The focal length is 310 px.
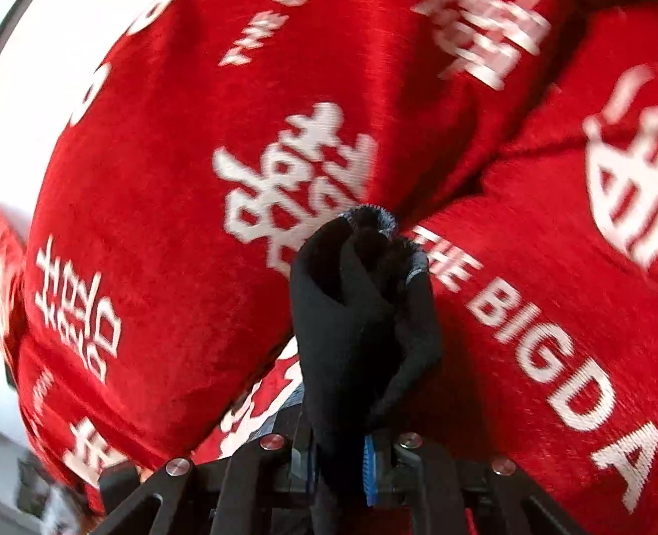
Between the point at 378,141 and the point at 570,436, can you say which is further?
the point at 378,141

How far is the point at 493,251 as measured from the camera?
237 millimetres

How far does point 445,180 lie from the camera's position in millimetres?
302

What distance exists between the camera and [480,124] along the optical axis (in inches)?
10.60

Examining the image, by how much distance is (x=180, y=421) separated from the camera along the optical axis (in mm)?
437

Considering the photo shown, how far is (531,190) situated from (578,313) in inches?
5.88

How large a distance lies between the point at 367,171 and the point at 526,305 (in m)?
0.20

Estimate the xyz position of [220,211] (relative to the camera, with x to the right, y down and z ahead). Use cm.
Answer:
(-12.1, -6.5, 32.9)

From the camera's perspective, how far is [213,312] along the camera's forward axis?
14.20 inches

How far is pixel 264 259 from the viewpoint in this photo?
340mm

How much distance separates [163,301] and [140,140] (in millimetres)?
214

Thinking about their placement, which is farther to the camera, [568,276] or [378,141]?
[378,141]

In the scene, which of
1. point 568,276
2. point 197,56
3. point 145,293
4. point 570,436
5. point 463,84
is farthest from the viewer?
point 145,293

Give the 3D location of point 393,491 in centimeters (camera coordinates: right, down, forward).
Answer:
(1.6, 5.7, 6.3)

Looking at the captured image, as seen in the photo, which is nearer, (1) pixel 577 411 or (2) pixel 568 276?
(1) pixel 577 411

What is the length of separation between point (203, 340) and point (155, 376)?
0.13m

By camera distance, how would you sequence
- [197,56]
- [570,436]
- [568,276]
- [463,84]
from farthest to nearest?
[197,56]
[463,84]
[568,276]
[570,436]

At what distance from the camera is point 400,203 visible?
1.022ft

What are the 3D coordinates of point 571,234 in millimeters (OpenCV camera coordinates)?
(192, -33, 190)

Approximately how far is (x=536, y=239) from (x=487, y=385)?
5.27 inches

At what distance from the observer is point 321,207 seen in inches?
12.68

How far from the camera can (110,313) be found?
15.14 inches

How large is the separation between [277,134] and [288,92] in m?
0.05
